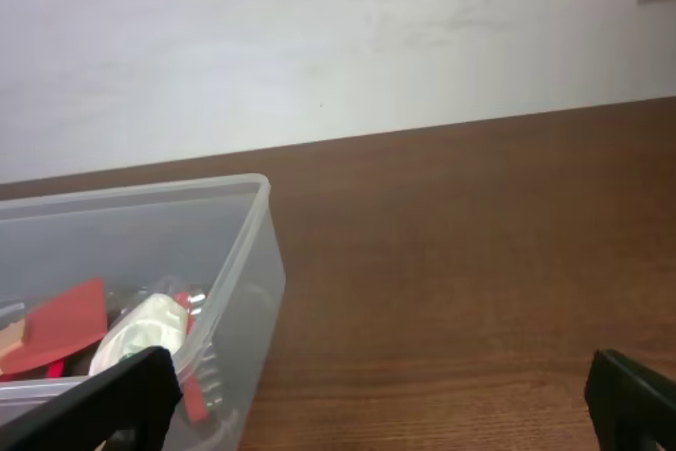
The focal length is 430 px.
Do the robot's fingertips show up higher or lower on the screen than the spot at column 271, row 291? lower
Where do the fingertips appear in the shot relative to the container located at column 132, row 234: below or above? below
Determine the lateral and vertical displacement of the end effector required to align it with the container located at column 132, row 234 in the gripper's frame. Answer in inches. left 8.2in, down 3.8in
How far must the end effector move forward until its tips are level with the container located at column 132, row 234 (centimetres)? about 24.8cm
